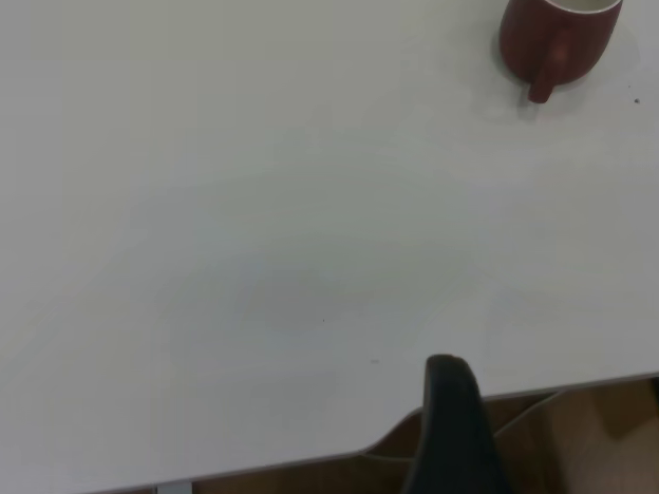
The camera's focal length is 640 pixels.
### Is point (x=648, y=331) out past 0.2 metres from the camera? Answer yes or no.
Yes

### From where this photo was taken, how far away is point (x=204, y=412), in meters? A rough figure will do. Answer in a sentence.
The camera sees point (x=204, y=412) at a depth of 0.45 metres.

### I want the depth gap: how far behind point (x=312, y=398) is point (x=635, y=36), in meters? A rough figure will do. Answer in a sentence.
The depth of point (x=635, y=36) minus the depth of point (x=312, y=398) comes out to 0.15 metres.

